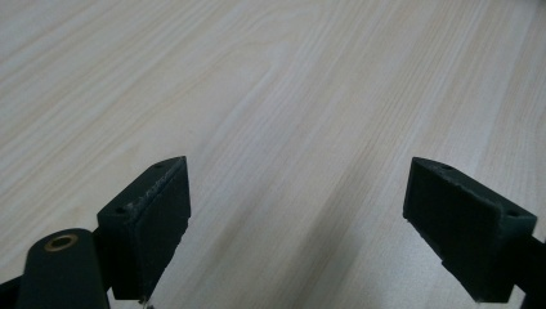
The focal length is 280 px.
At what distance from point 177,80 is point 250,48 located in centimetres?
4.9

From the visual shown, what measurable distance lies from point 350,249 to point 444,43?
147mm

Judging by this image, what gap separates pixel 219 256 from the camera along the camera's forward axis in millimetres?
124

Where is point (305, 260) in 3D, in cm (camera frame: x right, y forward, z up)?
(1.4, 12.3, -4.7)

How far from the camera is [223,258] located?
12.4 centimetres

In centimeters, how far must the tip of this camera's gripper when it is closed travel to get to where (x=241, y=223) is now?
3.8

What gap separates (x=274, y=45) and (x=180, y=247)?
12.9 cm

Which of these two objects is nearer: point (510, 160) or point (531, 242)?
point (531, 242)

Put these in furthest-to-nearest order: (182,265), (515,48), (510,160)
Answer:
(515,48)
(510,160)
(182,265)

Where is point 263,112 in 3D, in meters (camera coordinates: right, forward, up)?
(-0.005, 0.155, 0.023)

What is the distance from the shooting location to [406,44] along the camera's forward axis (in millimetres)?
178

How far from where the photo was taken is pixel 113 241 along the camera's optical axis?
0.208ft

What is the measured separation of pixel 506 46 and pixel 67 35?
0.284 metres

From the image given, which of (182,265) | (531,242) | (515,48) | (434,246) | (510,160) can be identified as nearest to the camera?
(531,242)

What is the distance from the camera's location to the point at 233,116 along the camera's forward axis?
0.154 metres

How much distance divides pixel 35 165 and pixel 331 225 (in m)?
0.152

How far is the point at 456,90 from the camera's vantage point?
0.162m

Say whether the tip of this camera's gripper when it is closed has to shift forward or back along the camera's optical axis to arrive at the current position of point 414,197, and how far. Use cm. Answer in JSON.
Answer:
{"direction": "back", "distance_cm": 2.1}

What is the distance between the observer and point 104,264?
0.065m

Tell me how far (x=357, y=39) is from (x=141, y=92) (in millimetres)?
137

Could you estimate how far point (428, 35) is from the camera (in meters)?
0.182

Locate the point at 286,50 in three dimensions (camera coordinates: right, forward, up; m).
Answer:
(0.008, 0.174, 0.065)

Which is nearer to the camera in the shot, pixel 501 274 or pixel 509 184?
pixel 501 274

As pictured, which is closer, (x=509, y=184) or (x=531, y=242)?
(x=531, y=242)

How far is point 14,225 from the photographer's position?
0.129m

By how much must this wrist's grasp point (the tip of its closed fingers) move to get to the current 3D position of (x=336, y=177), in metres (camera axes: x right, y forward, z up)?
(0.022, 0.026, -0.004)

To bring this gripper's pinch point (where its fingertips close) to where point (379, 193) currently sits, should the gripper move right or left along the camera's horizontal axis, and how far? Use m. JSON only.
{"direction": "right", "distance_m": 0.042}
